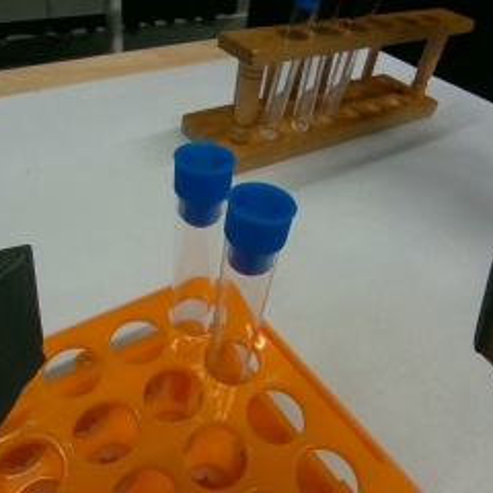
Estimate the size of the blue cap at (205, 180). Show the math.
Real span ≈ 2.2 cm
Endpoints: (205, 142), (205, 224)
Apparent span = 224 - 142 = 82 px
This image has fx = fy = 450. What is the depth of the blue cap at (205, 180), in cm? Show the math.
Depth = focal length · real span / apparent span = 450 · 2.2 / 82 = 12.1 cm
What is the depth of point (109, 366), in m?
0.14
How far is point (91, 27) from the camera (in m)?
2.13
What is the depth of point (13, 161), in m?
0.30
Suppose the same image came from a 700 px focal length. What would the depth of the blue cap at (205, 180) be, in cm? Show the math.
Depth = focal length · real span / apparent span = 700 · 2.2 / 82 = 18.8 cm
